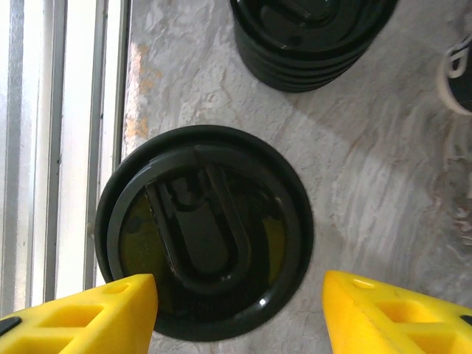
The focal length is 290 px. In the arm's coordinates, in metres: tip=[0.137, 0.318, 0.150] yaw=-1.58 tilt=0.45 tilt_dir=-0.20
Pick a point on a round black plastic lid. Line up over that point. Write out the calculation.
Round black plastic lid: at (209, 215)
Going straight down, the gripper lands at: (237, 275)
Offset right in the image ≈ -0.009 m
Offset up in the image ≈ 0.022 m
Image right, in the arm's axes = (cos(yaw), sin(yaw)) = (cos(-1.58), sin(-1.58)) = (-0.009, -1.000)
Image up, in the arm's axes = (-sin(yaw), cos(yaw)) = (1.000, -0.009)
Move = offset right · image right + offset up · image up = -0.009 · (-0.009, -1.000) + 0.022 · (1.000, -0.009) = (0.022, 0.009) m
New position = tip + move = (0.137, 0.318) + (0.022, 0.009) = (0.159, 0.327) m
Length of the move = √(0.022² + 0.009²) = 0.024 m
Already lined up (within 0.02 m)? 0.024 ≥ 0.02, so no
